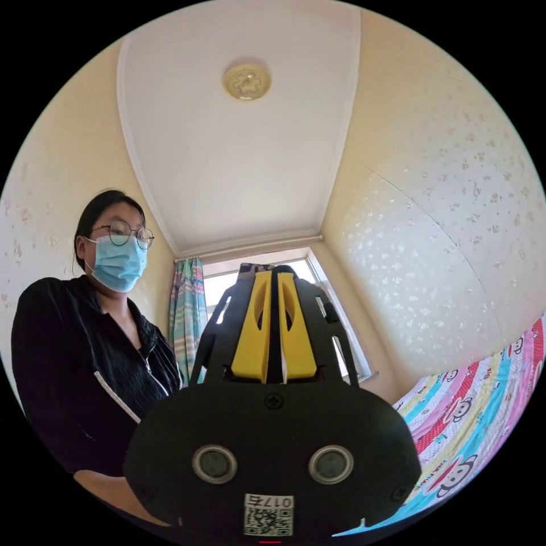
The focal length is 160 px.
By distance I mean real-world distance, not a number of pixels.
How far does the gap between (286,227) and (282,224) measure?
0.333 ft

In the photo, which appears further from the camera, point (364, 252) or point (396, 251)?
point (364, 252)

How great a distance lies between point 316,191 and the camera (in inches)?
74.26

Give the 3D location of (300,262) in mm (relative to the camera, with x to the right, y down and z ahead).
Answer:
(454, -261, 2562)

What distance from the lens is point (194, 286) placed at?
1719mm

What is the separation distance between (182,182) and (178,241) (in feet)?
3.002

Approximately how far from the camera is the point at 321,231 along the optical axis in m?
2.429

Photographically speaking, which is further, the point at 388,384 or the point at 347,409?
the point at 388,384

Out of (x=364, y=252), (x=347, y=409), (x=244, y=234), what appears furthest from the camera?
(x=244, y=234)

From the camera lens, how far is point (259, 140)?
1204 mm

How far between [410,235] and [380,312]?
91.0 cm

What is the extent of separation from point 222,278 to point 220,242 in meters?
0.568

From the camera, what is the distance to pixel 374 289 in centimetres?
156.4

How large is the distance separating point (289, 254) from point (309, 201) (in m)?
0.860

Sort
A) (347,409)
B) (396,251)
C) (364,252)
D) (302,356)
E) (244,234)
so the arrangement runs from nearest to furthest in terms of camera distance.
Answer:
(347,409), (302,356), (396,251), (364,252), (244,234)

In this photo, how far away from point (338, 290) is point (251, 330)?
2.094m

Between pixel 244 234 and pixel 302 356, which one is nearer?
pixel 302 356

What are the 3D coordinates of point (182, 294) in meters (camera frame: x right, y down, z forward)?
(-1.015, 0.185, 1.611)

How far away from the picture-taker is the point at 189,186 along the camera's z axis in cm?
140.6

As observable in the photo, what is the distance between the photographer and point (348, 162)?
1.360 meters

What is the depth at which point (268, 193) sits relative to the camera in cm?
178.9

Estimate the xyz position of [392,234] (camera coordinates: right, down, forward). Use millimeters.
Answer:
(1088, -402, 1162)

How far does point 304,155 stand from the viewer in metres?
1.421
